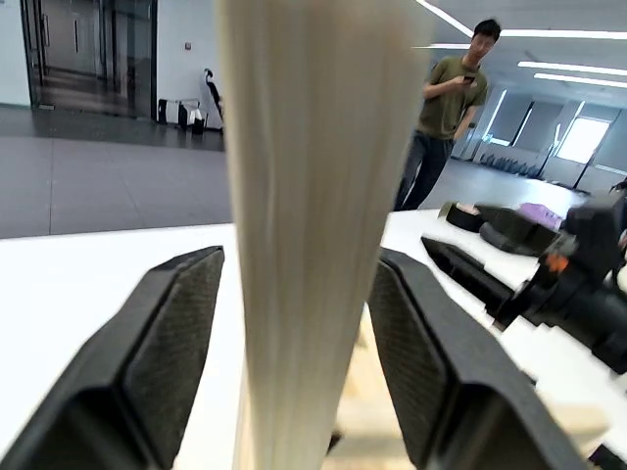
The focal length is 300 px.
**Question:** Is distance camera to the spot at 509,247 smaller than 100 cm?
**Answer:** yep

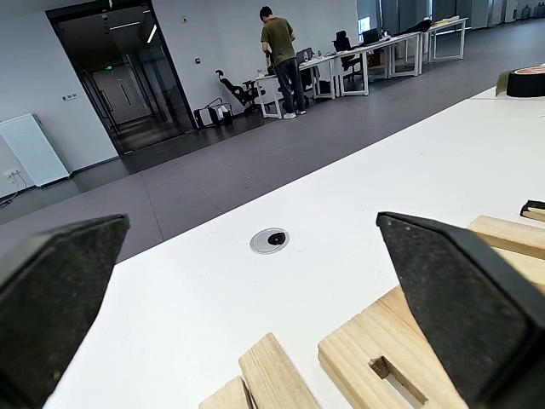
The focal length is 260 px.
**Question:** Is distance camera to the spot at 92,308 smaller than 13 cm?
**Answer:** yep

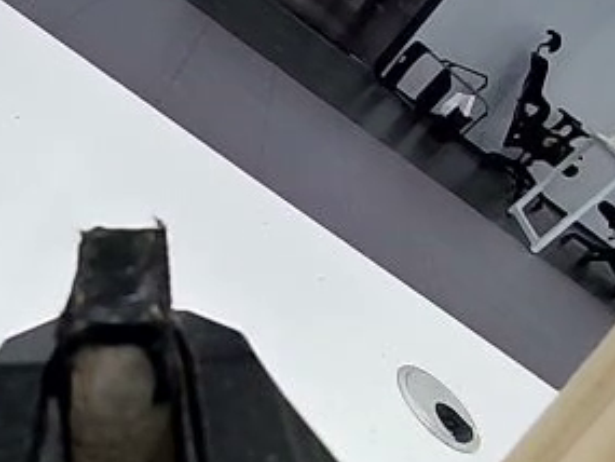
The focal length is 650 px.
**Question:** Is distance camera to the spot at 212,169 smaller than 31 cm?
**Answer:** nope

